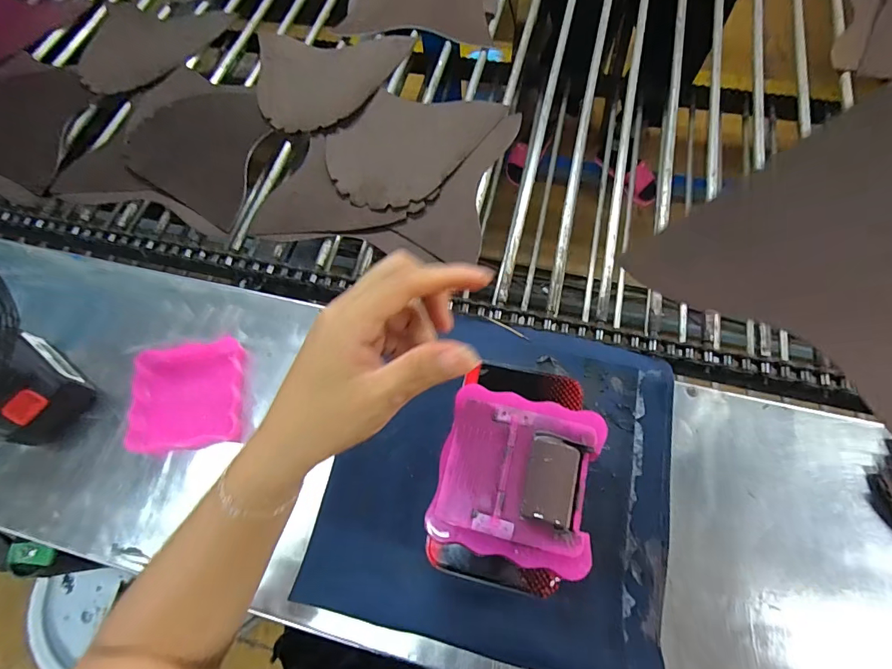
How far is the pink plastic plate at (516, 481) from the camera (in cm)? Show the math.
Edges: (542, 374), (517, 589)
Physical size ≈ 14.7 cm
Size in the image = √((542 − 517)² + (589 − 374)²) = 216 px
Focal length ≈ 450 px
Distance = focal length × physical size ÷ size in the image = 450 × 14.7 ÷ 216 = 30.6 cm
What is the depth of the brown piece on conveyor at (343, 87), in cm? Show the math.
Edges: (258, 41), (413, 45)
Physical size ≈ 23.7 cm
Size in the image = √((413 − 258)² + (45 − 41)²) = 155 px
Distance = focal length × physical size ÷ size in the image = 450 × 23.7 ÷ 155 = 68.8 cm
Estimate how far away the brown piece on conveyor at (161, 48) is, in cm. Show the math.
Edges: (77, 72), (233, 17)
Physical size ≈ 27.9 cm
Size in the image = √((233 − 77)² + (72 − 17)²) = 165 px
Distance = focal length × physical size ÷ size in the image = 450 × 27.9 ÷ 165 = 76.1 cm
